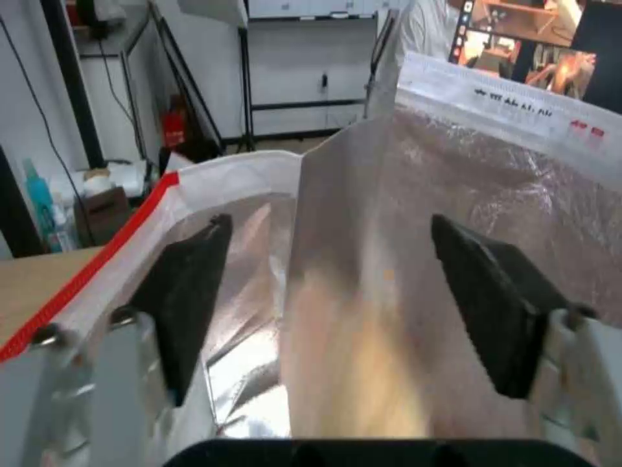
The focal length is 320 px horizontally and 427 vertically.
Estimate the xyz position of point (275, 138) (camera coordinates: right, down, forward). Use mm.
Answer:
(-359, -651, 2971)

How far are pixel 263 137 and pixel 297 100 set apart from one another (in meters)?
0.40

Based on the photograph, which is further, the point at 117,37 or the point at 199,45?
the point at 199,45

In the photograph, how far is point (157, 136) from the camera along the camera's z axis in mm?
2104

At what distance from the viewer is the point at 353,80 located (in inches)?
115.12

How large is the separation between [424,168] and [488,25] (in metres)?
1.00

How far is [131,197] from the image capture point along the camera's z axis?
1.09 m

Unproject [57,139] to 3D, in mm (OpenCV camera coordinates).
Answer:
(-830, -220, 1013)

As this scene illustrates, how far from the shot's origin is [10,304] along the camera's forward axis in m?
0.52

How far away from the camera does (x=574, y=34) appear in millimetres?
934

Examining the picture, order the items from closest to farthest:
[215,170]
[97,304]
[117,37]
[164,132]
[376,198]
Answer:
[97,304]
[215,170]
[376,198]
[117,37]
[164,132]

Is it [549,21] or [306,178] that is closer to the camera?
[306,178]

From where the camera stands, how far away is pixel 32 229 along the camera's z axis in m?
0.73

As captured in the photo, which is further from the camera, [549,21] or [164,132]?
[164,132]

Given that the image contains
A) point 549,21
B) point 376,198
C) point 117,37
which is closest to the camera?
point 376,198

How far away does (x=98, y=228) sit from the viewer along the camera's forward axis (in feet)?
2.88

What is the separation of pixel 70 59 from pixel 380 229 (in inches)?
45.22

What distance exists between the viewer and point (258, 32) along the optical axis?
2.54m

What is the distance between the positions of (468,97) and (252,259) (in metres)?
0.22

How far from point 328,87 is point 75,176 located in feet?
7.42

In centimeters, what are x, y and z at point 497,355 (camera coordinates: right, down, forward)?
(5.6, 2.9, 9.6)

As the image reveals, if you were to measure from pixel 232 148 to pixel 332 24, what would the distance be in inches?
46.73

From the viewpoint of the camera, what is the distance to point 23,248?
0.71 meters
